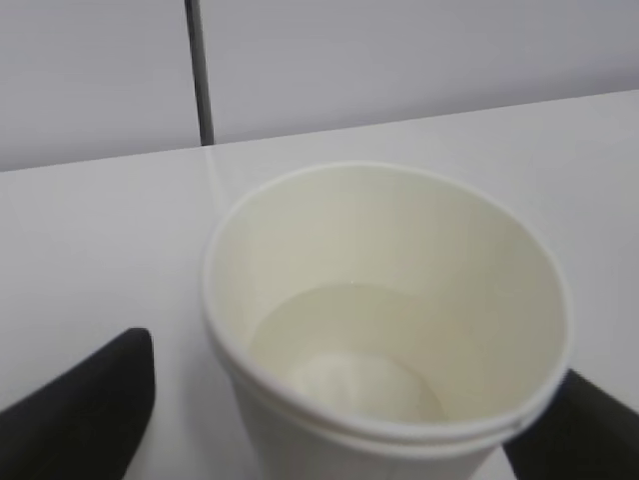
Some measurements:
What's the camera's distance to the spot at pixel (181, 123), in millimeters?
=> 298 millimeters
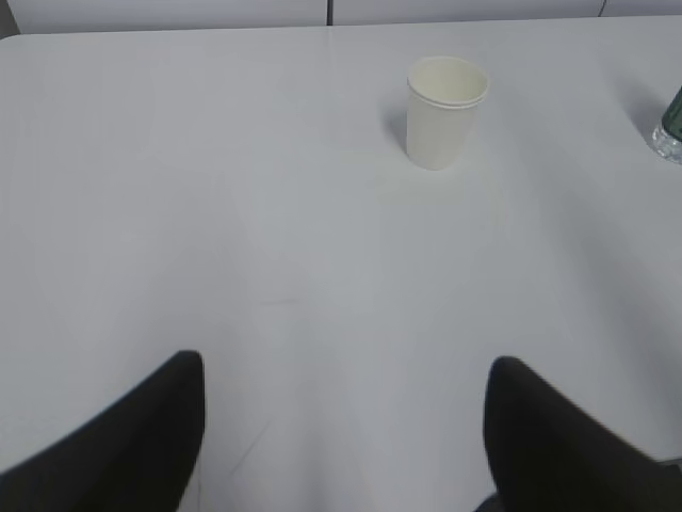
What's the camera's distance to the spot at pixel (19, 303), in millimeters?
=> 391 millimeters
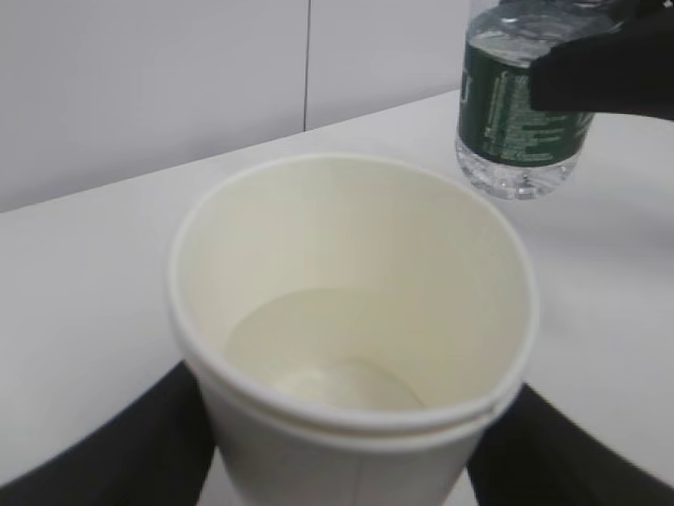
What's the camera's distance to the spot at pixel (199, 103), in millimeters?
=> 391 millimeters
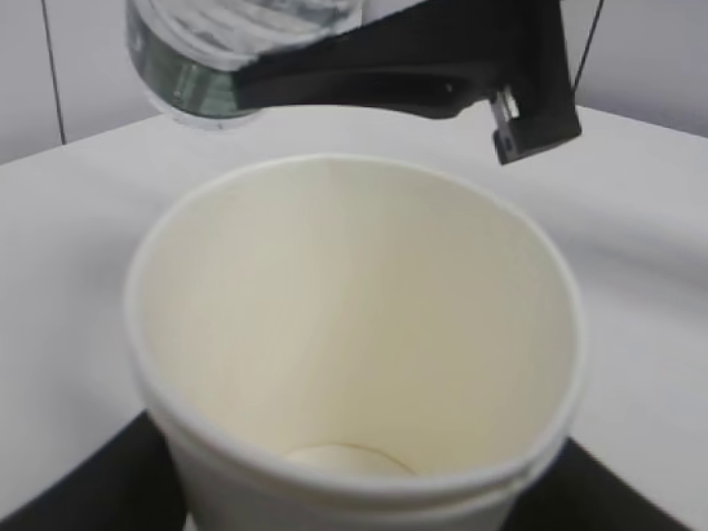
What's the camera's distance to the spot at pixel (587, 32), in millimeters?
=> 606 millimeters
